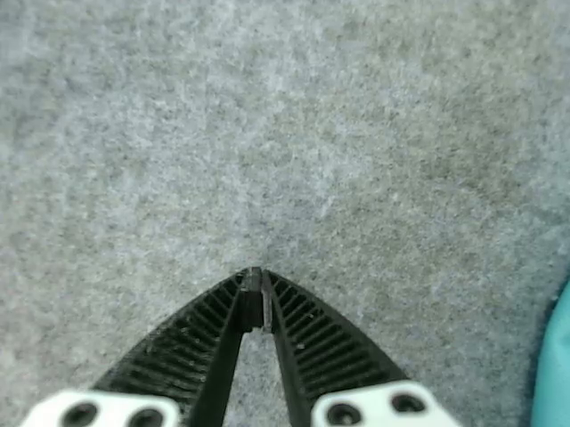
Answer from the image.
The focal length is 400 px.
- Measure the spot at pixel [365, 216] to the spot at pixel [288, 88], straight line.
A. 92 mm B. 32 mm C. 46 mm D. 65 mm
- C.
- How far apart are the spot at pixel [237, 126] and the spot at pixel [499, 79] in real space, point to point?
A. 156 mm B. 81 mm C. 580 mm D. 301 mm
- B.
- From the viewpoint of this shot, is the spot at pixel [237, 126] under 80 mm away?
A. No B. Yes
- A.
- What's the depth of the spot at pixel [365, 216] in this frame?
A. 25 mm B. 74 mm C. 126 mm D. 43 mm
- C.
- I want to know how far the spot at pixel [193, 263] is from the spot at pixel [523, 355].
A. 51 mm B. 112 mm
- B.
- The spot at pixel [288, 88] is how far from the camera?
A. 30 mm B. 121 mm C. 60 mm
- B.
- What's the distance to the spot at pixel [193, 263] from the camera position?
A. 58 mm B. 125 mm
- B.
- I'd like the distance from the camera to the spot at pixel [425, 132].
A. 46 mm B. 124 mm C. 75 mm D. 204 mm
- B.
